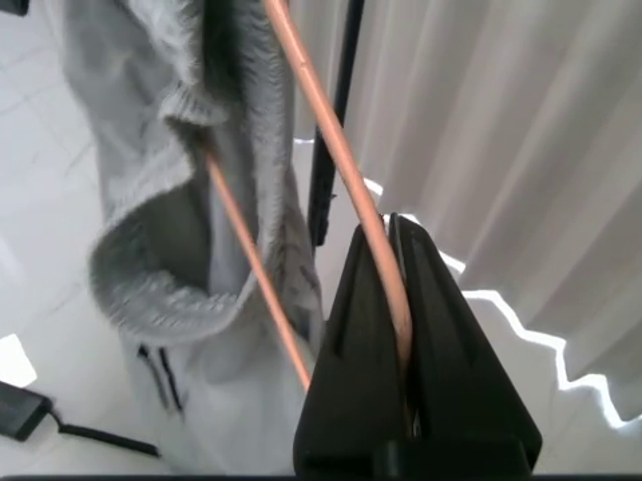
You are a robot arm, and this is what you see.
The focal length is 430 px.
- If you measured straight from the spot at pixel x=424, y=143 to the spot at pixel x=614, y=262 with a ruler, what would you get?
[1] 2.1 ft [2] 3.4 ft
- [1]
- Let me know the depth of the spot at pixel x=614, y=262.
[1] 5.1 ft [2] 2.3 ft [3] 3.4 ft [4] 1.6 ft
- [3]
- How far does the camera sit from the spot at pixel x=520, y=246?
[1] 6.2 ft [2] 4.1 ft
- [2]
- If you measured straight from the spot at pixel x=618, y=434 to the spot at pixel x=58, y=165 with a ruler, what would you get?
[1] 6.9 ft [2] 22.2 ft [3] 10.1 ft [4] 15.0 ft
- [1]
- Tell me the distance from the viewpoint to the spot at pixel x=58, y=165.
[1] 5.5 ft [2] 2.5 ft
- [1]
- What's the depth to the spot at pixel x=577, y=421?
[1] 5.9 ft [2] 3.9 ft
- [2]
